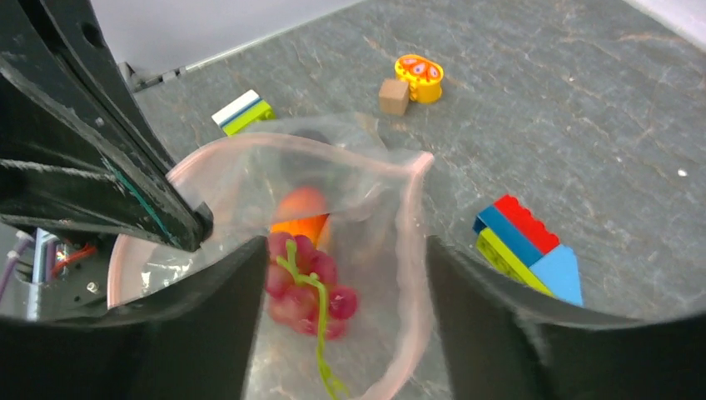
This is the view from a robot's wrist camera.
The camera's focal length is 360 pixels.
What's the depth of point (91, 47) in this frame, in inches? Reply in plain English. Its depth is about 4.9 in.
Give the depth of point (301, 41) relative to the camera. Give it in inches. Reply in plain English. I'd estimate 21.7 in.
Estimate the camera's range to point (315, 102). Give it in inches. Reply in plain English. Approximately 19.0 in.
What's farther from the viewpoint: point (467, 92) or point (376, 42)? Reply in plain English. Point (376, 42), it's more distant.
